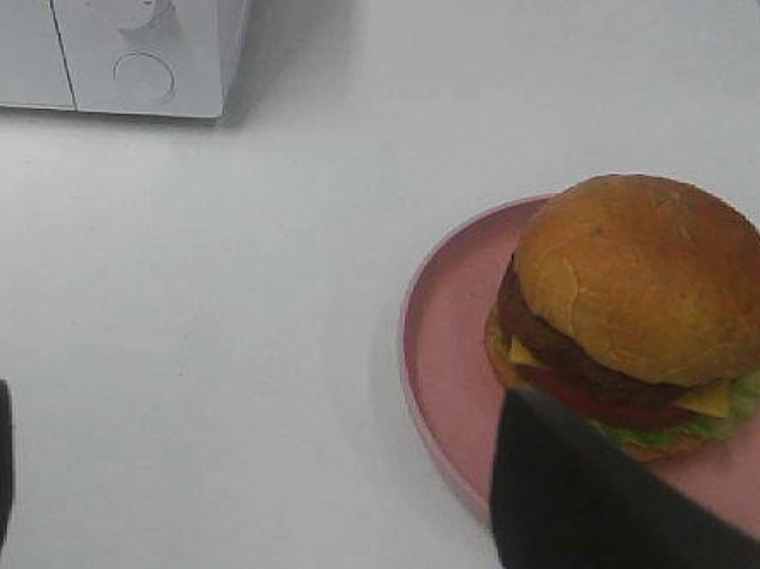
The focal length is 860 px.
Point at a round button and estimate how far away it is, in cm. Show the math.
Pixel: (147, 80)
Opposite edges: (114, 77), (173, 77)
Apparent size = 173 - 114 = 59 px
Physical size ≈ 3.5 cm
Distance = focal length * physical size / apparent size = 860 * 3.5 / 59 = 51.0 cm
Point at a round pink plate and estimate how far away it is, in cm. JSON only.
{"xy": [752, 480], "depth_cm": 37.0}
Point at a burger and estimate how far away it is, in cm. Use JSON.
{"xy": [636, 311], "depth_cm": 31.8}
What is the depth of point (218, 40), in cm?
48.9
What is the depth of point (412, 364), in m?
0.40
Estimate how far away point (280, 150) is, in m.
0.52
